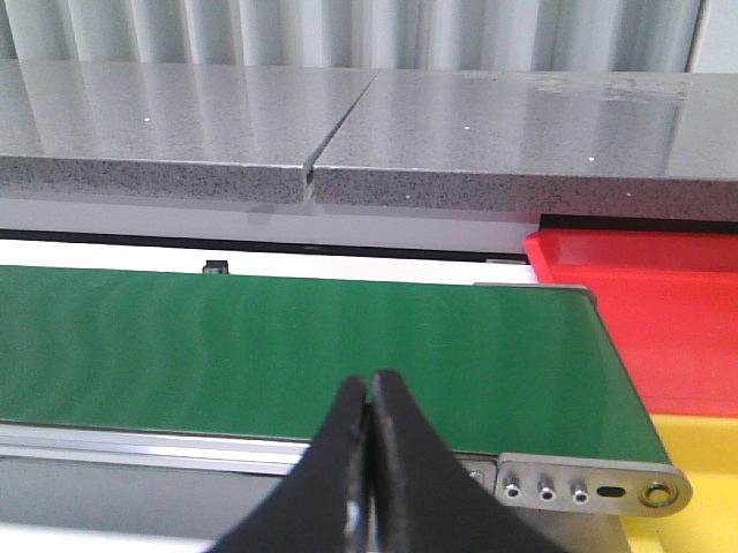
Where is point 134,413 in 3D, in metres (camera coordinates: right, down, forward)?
(-0.111, 0.072, 0.275)

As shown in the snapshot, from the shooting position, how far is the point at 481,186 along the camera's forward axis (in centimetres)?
51.8

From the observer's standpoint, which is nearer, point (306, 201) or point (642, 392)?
point (642, 392)

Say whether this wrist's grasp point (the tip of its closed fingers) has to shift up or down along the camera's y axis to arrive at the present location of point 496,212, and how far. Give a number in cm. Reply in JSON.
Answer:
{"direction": "up", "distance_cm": 8.0}

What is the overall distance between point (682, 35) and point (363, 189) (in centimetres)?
78.6

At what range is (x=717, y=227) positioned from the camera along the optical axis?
1.745 feet

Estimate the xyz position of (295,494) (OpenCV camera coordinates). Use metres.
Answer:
(-0.009, 0.030, 0.073)

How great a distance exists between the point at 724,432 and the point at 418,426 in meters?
0.310

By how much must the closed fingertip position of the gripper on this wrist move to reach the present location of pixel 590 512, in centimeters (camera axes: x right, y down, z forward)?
(9.5, 7.6, 13.2)

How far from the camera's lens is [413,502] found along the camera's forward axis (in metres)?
0.070

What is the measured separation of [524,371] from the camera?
11.86 inches

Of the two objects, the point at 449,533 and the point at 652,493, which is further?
the point at 652,493

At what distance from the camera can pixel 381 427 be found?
92mm

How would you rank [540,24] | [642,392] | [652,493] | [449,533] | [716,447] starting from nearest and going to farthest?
[449,533] → [652,493] → [716,447] → [642,392] → [540,24]

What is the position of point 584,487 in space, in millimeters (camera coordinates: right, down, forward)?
(94, 97, 247)

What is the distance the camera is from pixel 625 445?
25.6cm

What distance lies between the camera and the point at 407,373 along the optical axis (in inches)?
11.78

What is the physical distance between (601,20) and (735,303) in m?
0.696

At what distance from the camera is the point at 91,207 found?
590mm

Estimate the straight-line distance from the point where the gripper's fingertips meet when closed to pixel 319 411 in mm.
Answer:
165

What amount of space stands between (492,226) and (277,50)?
731mm

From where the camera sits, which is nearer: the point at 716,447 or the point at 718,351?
the point at 716,447

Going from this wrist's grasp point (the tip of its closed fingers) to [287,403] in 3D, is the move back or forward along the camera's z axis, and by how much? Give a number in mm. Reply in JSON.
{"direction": "forward", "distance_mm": 163}

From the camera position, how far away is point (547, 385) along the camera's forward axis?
0.958ft

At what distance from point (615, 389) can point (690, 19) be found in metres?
0.945

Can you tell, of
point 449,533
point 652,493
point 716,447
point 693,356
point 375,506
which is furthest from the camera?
point 693,356

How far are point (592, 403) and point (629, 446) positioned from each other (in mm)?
28
